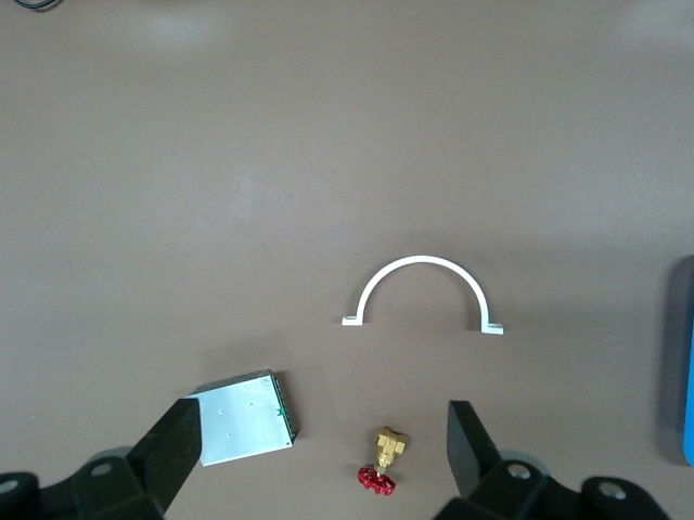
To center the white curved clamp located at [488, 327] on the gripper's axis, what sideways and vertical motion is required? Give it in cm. 17.7 centimeters to the right, 4.4 centimeters down
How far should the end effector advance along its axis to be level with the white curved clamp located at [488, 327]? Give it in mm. 342 millimeters
